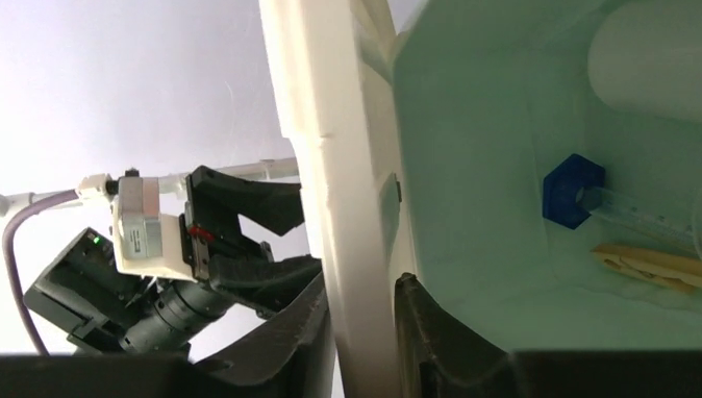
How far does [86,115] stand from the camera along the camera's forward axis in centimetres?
64.1

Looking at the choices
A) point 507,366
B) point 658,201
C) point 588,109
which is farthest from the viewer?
point 588,109

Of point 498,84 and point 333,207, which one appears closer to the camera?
point 333,207

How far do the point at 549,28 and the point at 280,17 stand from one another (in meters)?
0.282

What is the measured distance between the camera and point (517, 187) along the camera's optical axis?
349mm

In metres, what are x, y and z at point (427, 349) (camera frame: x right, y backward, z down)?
(0.013, -0.076, 0.026)

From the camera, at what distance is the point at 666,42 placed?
202mm

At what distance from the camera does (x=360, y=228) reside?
95 millimetres

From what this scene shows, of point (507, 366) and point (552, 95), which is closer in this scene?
point (507, 366)

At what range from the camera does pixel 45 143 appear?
0.640 m

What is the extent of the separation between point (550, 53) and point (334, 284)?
31.5cm

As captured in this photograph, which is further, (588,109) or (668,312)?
(588,109)

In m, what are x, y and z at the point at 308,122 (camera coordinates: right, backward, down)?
(-0.008, -0.093, -0.015)

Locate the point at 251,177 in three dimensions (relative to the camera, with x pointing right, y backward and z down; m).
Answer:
(-0.118, -0.549, -0.025)

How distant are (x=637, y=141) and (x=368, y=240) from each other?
273 millimetres

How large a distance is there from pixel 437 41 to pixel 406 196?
0.112m

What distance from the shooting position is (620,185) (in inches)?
12.13

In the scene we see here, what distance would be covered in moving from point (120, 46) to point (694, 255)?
0.677 m

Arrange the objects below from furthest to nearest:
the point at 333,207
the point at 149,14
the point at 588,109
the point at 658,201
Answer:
the point at 149,14 > the point at 588,109 > the point at 658,201 > the point at 333,207

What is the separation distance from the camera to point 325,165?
0.304 feet

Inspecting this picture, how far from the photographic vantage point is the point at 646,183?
0.939 ft

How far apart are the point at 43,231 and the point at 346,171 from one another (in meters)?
0.706

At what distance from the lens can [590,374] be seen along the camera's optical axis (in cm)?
3.1
